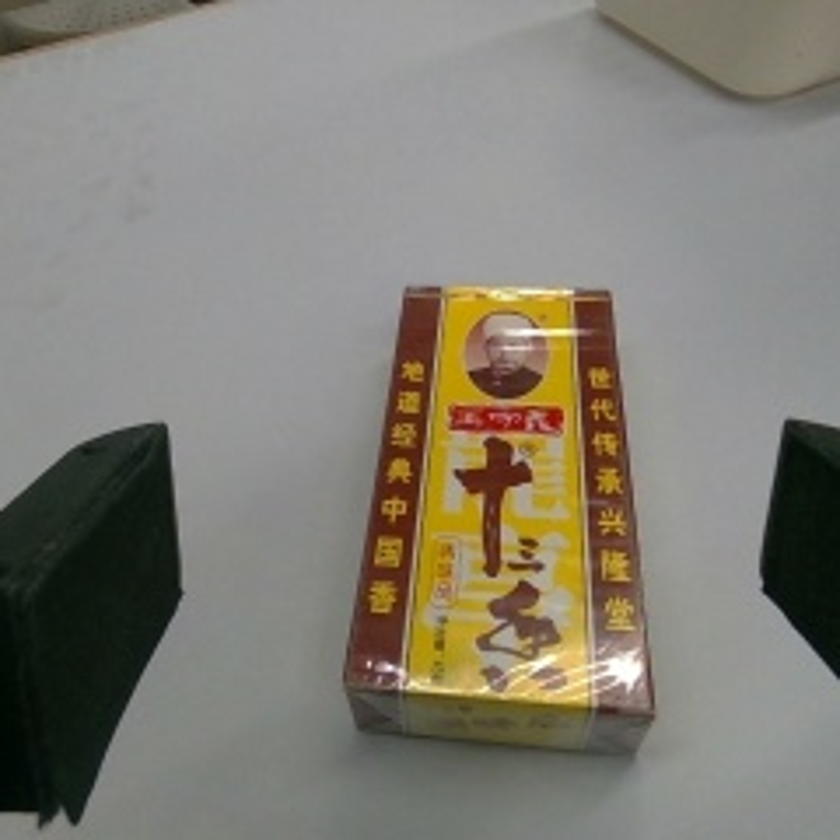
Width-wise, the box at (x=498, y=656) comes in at 5.7 centimeters.
